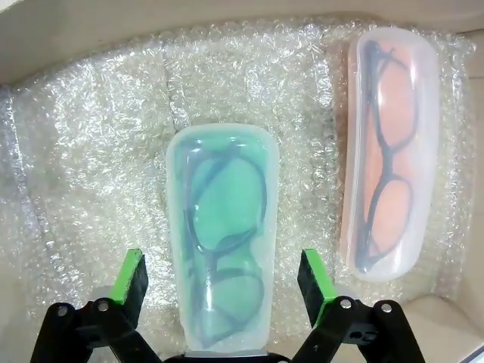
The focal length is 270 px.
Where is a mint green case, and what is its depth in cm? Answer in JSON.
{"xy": [223, 235], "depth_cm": 15.5}
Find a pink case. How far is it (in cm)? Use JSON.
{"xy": [387, 151], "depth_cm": 15.0}
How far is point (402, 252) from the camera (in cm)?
17.5
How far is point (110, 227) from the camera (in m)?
0.169
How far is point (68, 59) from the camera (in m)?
0.121
